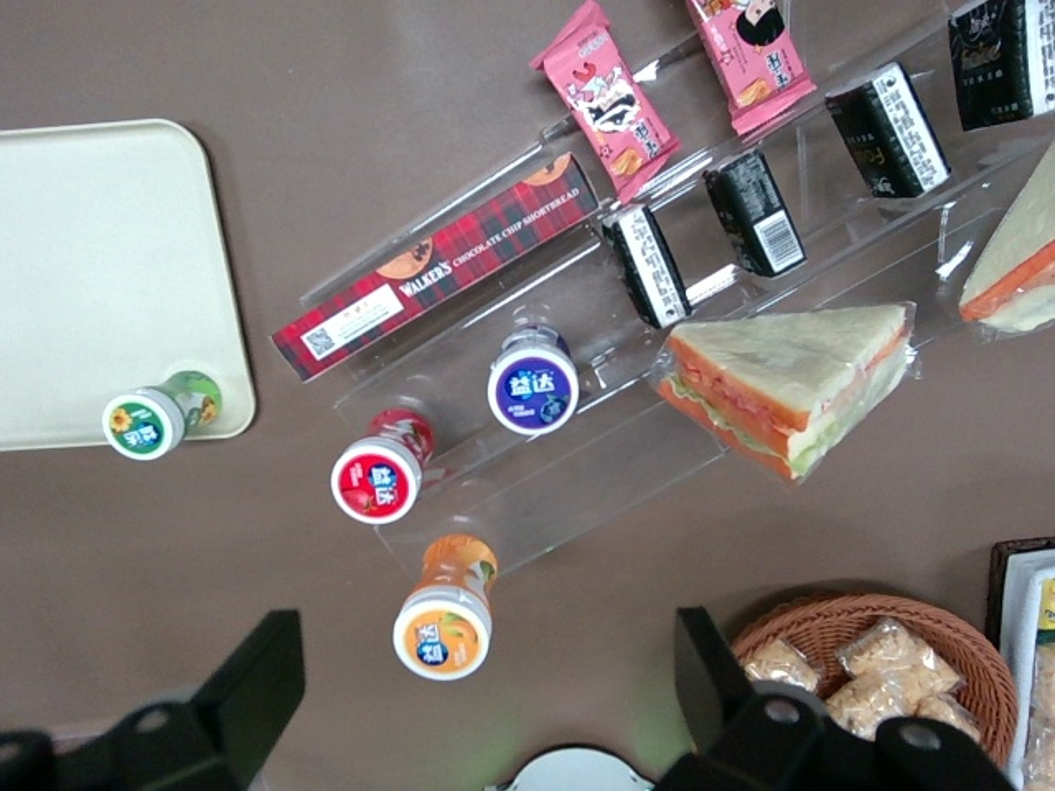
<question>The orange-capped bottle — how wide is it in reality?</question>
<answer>5.0 centimetres</answer>
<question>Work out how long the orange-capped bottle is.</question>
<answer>9.3 centimetres</answer>
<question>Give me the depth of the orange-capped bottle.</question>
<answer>35.7 centimetres</answer>
